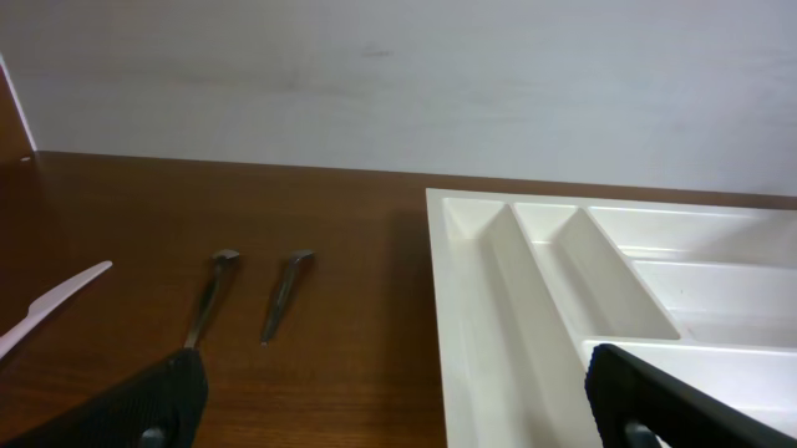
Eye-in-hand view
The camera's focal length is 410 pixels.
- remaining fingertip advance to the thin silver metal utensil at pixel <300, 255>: 29.1 centimeters
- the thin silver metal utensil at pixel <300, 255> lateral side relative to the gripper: left
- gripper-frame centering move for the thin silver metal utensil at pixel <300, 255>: left by 10.3 centimeters; down by 14.1 centimeters
